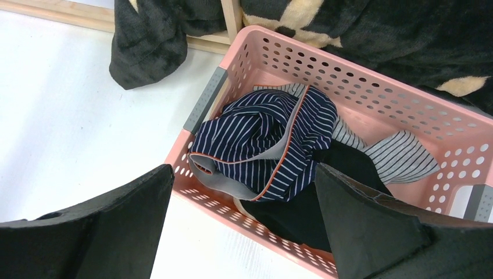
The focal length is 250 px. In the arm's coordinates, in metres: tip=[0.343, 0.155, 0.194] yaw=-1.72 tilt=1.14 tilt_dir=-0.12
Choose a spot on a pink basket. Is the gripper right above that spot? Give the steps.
Pink basket: pixel (384, 107)
Where the gripper would land: (250, 183)
Error right in the image ≈ 0.160 m
Error up in the image ≈ 0.093 m
Image right, in the arm's axes = (cos(yaw), sin(yaw)) = (cos(-1.72), sin(-1.72)) = (-0.149, -0.989)
Image up, in the arm's axes = (-sin(yaw), cos(yaw)) = (0.989, -0.149)
Move = error right × image right + error up × image up = 0.160 × (-0.149, -0.989) + 0.093 × (0.989, -0.149) = (0.068, -0.172) m
New position = tip + move = (0.343, 0.155) + (0.068, -0.172) = (0.411, -0.017) m
Length of the move = √(0.068² + (-0.172)²) = 0.185 m
Lined up (within 0.02 m)? 0.185 ≥ 0.02, so no
